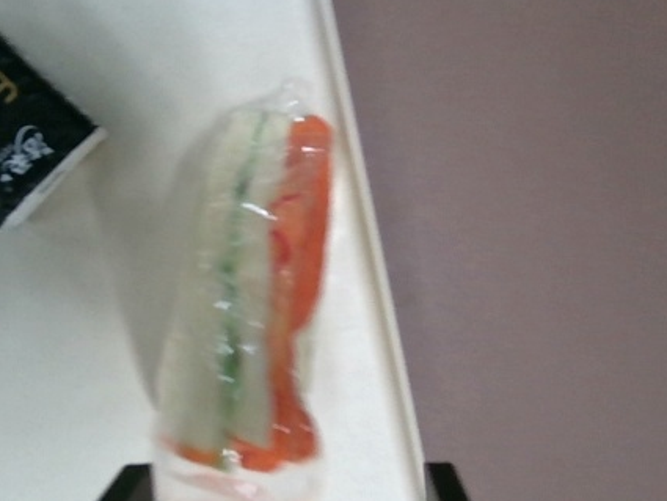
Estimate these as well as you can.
1. Length of the straight line joining the spot at x=85, y=140 and the spot at x=634, y=18, in centimeters? Use a full sentence.
As the crow flies, the spot at x=85, y=140 to the spot at x=634, y=18 is 25.3cm.
2. What is the distance between the camera and the spot at x=451, y=167, in centimeters? Use a full sentence.
The camera sees the spot at x=451, y=167 at a depth of 28.0cm.
3. Which one's nearer, the sandwich seen at x=248, y=321 or the spot at x=324, y=343? Use a full sentence.
Of the sandwich seen at x=248, y=321 and the spot at x=324, y=343, nearest the camera position is the sandwich seen at x=248, y=321.
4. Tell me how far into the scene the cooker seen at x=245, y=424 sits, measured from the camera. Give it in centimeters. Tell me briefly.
No cooker in view, so I can't say.
